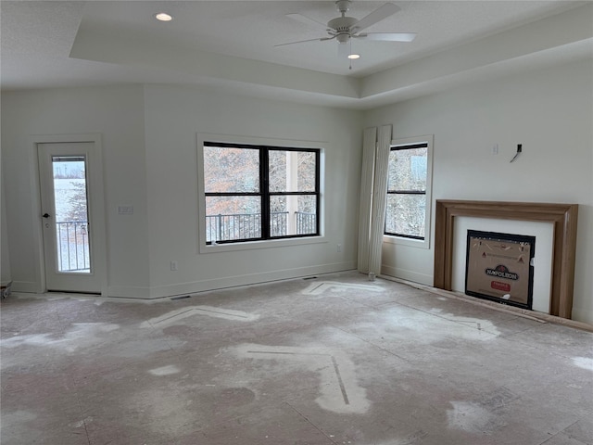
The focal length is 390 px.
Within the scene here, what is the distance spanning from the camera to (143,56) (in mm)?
4199

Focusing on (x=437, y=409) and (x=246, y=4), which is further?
(x=246, y=4)

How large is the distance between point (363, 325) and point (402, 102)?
3.61 meters

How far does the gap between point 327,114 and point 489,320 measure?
385 cm

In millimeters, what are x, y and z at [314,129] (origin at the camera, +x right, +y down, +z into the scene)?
(288, -1483, 6262)

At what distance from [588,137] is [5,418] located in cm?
553

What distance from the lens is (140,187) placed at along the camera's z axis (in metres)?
5.01

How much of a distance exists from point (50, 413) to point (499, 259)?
4.80 metres

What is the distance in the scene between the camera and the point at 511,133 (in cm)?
471

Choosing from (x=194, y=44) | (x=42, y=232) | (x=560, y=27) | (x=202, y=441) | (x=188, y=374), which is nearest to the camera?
(x=202, y=441)

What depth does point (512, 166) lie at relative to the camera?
4.71 meters

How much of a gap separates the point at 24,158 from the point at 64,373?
3.40 m

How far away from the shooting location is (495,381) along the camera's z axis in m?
2.96

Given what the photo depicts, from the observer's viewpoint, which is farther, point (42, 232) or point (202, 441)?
point (42, 232)

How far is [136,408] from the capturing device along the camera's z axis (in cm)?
261

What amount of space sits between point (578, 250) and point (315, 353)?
305 cm

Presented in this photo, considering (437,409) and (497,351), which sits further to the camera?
(497,351)

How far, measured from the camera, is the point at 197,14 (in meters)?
3.58

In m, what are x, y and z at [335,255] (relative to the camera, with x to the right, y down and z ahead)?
(0.67, 0.56, 6.68)

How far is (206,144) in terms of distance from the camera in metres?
5.44

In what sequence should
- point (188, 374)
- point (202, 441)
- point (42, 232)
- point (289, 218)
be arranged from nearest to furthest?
point (202, 441) < point (188, 374) < point (42, 232) < point (289, 218)

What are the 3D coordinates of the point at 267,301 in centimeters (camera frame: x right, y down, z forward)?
(-37, 100, 498)

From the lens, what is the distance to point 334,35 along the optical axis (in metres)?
3.57
